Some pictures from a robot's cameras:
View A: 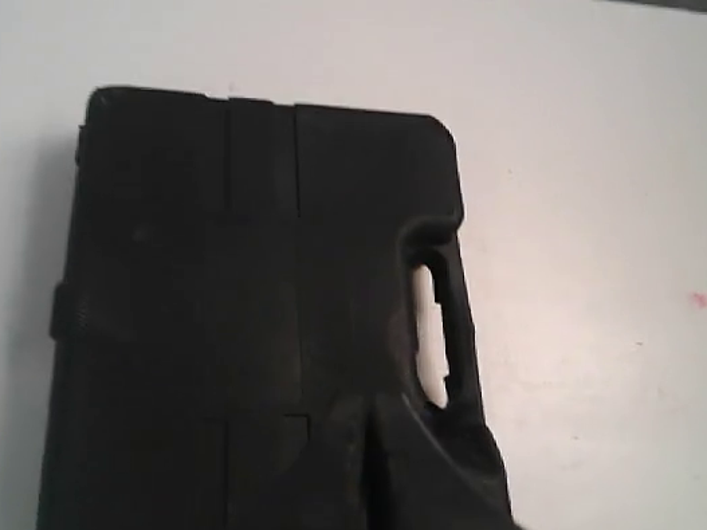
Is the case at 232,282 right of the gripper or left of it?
left
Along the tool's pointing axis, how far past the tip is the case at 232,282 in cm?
20.0 cm
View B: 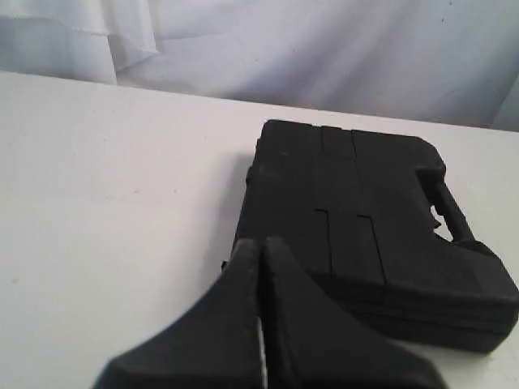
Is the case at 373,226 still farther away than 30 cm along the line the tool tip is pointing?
no
